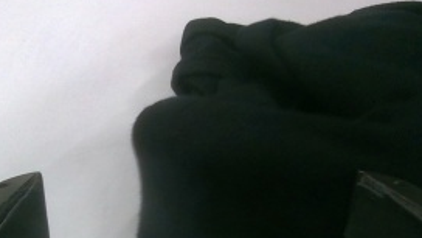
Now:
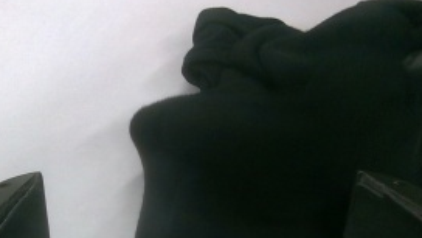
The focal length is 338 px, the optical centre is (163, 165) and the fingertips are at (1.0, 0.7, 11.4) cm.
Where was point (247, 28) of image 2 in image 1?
[238, 37]
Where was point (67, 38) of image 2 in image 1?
[48, 55]
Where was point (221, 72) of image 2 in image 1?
[216, 81]
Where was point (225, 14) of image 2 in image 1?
[214, 25]
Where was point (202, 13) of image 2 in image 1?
[189, 24]
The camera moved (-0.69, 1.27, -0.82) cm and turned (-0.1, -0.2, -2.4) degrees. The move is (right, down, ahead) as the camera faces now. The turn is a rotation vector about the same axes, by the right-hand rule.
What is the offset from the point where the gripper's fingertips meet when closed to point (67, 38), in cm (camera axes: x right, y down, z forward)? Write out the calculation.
Match in image 1: (48, 55)
Lens distortion: small
Without the rotation = (48, 55) rotated by (0.1, 0.2, 2.4) degrees = (54, 50)
Shift in x = 54 - 67 = -13 px
Pixels from centre = 54 - 163 = -109 px
Depth = (focal length · move right - pixels from centre · move ahead) / shift = (338 · (-0.69) - (-109) · (-0.82)) / (-13) = (-233.22 - 89.38) / (-13) = -322.6 / (-13) = 24.8 cm
Right of the camera = (x - centre x) · depth / focal length = (67 - 163) · 24.8 / 338 = -7.0 cm
Down from the camera = (y - centre y) · depth / focal length = (38 - 165) · 24.8 / 338 = -9.3 cm
Offset = (right, down, depth) - fingertips = (-7.0, -9.3, 24.8) - (1.0, 0.7, 11.4) = (-8.0, -10.0, 13.4) cm
Would the fingertips close on that exact spot? no
